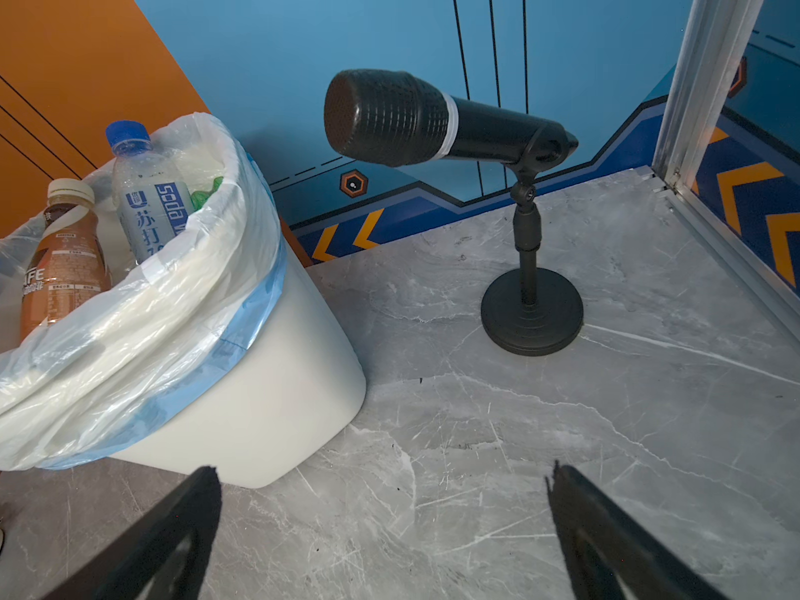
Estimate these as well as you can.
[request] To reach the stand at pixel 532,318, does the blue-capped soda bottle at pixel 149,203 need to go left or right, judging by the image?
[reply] Right.
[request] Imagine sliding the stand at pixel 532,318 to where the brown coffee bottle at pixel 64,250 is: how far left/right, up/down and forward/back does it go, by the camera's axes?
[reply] Left by 0.439 m, up by 0.062 m, back by 0.109 m.
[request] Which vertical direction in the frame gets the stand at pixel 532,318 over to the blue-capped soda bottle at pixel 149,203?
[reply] Up.
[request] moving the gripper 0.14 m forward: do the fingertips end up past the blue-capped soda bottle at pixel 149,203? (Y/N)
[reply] N.
